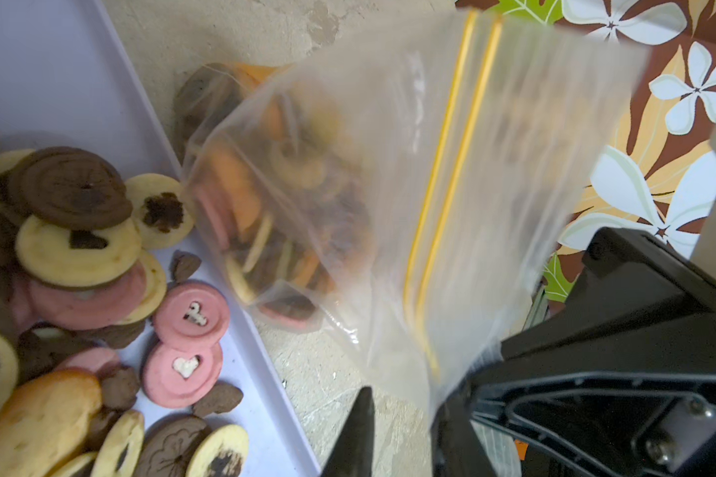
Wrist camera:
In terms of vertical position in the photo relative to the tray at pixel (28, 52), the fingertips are further down.
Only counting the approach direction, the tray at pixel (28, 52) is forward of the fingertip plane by 78 mm.
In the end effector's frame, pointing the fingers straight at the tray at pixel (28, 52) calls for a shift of 144 mm left and 83 mm up.
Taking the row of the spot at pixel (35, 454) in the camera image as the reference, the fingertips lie above it.
